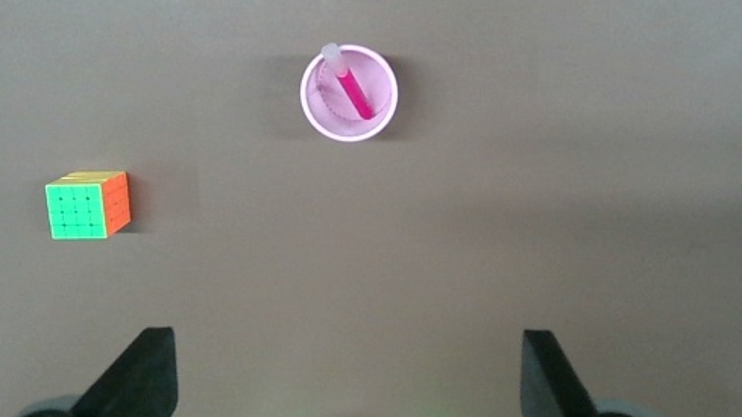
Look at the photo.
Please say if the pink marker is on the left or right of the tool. left
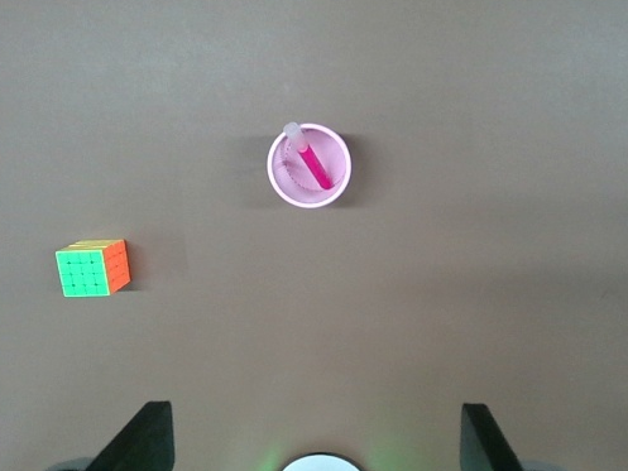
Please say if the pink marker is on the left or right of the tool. left
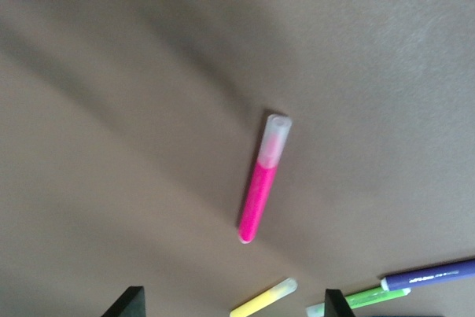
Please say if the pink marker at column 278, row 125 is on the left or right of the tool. right
